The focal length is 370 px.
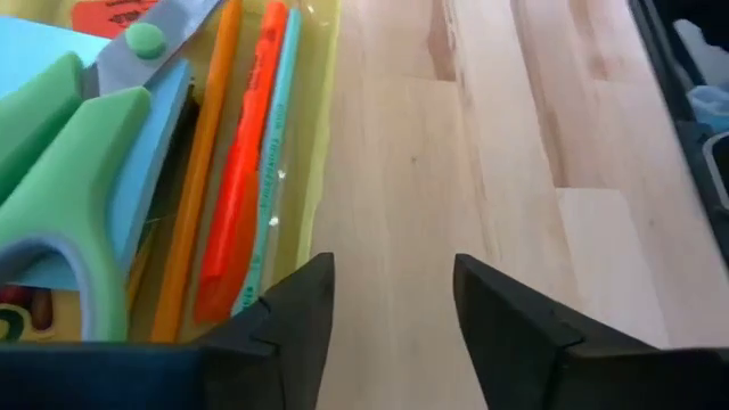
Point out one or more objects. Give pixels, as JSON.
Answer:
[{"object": "orange pencil", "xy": [199, 194]}, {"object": "red-orange pen", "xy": [245, 171]}]

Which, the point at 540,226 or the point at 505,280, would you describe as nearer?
the point at 505,280

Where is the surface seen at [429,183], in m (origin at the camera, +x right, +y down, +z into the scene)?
(0.028, -0.011, 0.167)

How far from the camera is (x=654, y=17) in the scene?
0.769 feet

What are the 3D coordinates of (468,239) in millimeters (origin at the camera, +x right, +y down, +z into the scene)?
(45, 14, 162)

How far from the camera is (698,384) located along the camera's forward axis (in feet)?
0.12

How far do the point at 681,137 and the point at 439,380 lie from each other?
20.2 cm

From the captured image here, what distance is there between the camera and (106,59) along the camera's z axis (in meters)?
0.10

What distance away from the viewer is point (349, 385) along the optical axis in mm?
133

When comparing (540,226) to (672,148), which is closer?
(540,226)

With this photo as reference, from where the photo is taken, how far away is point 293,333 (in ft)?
0.21

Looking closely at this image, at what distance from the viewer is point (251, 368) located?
0.149 feet

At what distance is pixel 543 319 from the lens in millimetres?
67

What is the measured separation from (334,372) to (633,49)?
25.9 centimetres

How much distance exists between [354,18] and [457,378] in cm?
17.4

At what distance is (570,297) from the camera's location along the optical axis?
0.540ft

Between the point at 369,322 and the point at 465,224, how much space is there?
0.06m

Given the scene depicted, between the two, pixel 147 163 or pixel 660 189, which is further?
pixel 660 189
